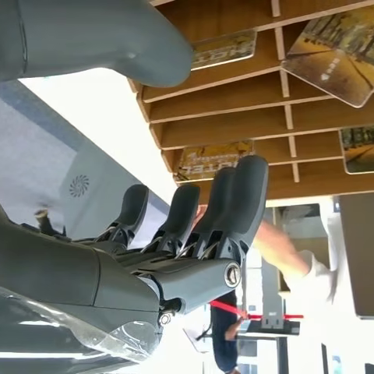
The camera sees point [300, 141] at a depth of 25.4 cm.
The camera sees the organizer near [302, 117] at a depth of 23.5 cm.
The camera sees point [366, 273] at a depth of 32.0 cm.
